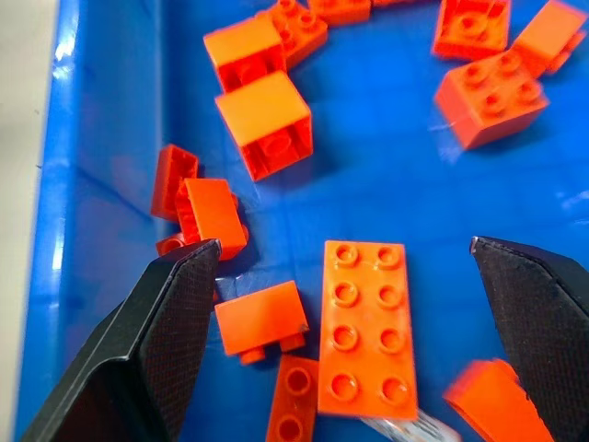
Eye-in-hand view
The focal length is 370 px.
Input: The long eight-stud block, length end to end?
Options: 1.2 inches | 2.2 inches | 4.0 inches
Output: 2.2 inches
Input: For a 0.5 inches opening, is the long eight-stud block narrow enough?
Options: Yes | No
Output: No
